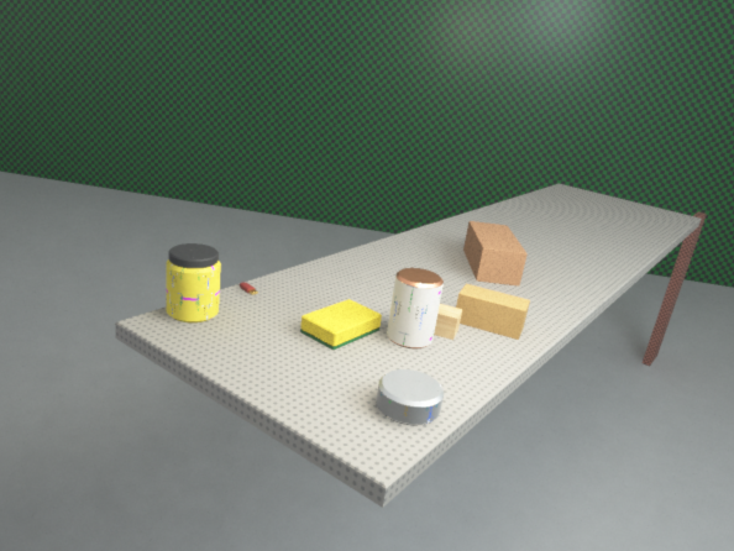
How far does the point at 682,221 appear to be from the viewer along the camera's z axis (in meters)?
2.02

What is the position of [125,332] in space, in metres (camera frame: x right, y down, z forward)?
(-0.359, 0.086, 0.910)

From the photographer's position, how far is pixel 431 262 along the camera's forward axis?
1.35 metres

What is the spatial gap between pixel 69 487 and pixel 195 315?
0.85m

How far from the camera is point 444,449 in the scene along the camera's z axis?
0.77 m

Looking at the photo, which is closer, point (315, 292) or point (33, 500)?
point (315, 292)

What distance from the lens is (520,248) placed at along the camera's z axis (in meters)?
1.27

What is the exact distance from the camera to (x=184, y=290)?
921mm

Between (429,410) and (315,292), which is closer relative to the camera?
(429,410)

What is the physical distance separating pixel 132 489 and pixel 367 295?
85.1 centimetres

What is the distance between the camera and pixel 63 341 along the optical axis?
2.11m

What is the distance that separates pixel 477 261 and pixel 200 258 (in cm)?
60.4

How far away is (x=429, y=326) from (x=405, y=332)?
3.8cm

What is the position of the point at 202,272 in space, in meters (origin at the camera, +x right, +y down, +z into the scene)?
(-0.246, -0.005, 0.917)

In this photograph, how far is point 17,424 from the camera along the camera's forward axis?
1.68 m

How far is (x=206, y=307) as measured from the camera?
0.94 metres

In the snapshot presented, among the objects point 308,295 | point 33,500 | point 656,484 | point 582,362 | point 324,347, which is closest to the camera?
point 324,347

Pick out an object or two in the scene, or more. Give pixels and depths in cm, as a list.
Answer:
- box (494, 253): 125.2 cm
- cube (447, 321): 100.1 cm
- jar (193, 283): 91.8 cm
- can (414, 308): 93.3 cm
